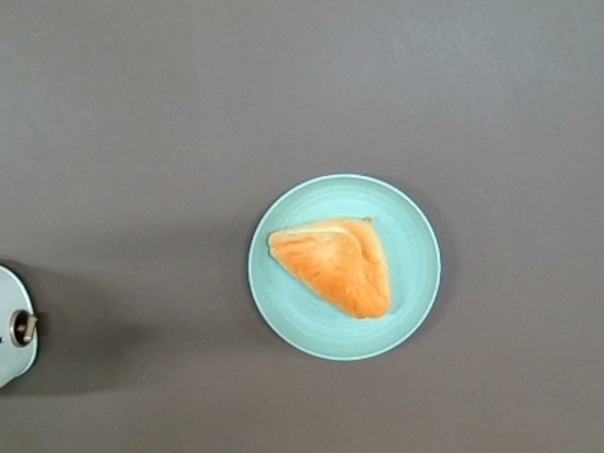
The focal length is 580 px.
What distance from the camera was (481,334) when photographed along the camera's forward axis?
2.043 ft

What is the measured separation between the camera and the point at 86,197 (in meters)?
0.63

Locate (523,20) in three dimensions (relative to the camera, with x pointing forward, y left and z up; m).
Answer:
(0.567, -0.217, 0.202)

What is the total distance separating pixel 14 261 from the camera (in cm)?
64.9

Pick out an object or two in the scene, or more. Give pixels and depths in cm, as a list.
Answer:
- green plate [407,306]: 61.0 cm

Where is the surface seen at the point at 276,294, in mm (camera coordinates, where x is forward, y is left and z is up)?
(619, 26, -73)

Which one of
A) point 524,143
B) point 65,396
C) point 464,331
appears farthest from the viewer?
point 65,396

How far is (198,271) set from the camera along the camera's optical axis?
63.5 cm

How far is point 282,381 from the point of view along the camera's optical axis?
2.132ft

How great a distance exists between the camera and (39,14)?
60.4cm

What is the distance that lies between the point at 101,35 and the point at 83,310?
0.29 metres

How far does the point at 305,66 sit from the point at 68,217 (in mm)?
294

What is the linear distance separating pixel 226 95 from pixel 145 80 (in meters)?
0.08

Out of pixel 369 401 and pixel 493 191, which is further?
pixel 369 401

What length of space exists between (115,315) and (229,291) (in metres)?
0.13

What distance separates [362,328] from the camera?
61.8 cm

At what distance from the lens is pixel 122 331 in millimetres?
654

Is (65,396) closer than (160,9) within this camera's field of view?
No
